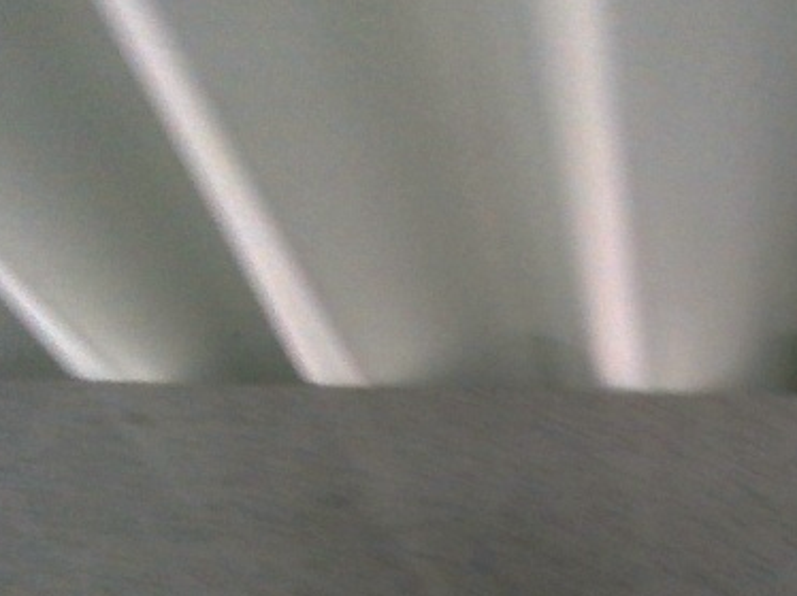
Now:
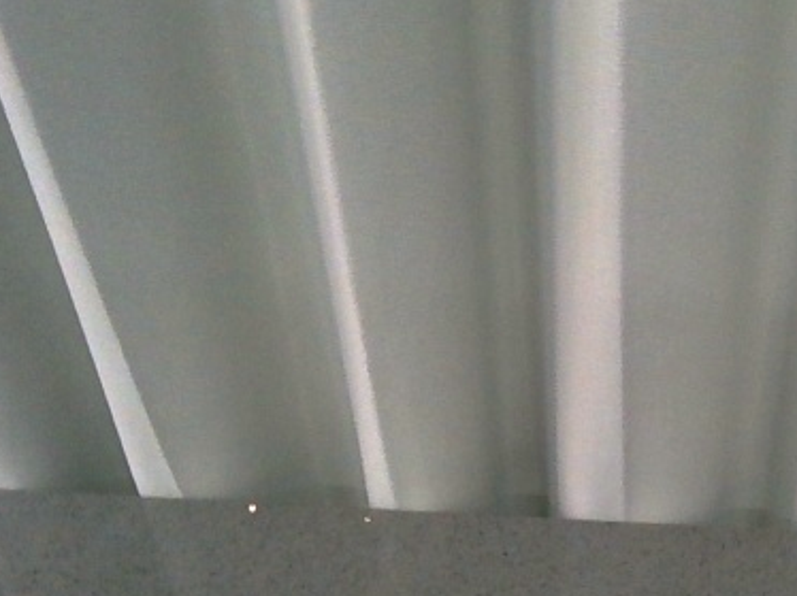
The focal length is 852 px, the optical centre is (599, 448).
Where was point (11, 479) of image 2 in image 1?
[154, 370]
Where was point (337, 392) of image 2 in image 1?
[562, 239]
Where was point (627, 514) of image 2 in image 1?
out of view
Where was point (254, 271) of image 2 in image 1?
[432, 70]
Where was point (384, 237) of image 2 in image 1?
[665, 11]
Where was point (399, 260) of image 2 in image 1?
[683, 48]
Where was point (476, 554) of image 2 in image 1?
[776, 460]
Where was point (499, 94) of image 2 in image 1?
out of view
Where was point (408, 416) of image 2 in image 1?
[673, 275]
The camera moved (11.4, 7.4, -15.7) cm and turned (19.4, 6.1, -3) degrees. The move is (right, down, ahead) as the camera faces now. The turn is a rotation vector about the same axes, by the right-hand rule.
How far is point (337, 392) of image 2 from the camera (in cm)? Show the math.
Match in image 1: (562, 239)
Lens distortion: small
Corrected for the turn = (562, 239) rotated by (-19.4, -6.1, 3) degrees = (475, 527)
Shift in x = 475 - 337 = 138 px
Pixels from centre = 475 - 599 = -124 px
Depth = (focal length * move right - pixels from centre * move ahead) / shift = (852 * 11.4 - (-124) * (-15.7)) / 138 = (9712.8 - 1946.8) / 138 = 7766 / 138 = 56.3 cm
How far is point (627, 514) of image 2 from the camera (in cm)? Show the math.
Match in image 1: out of view, so can't triangulate
Estimated depth ~ 56.6 cm
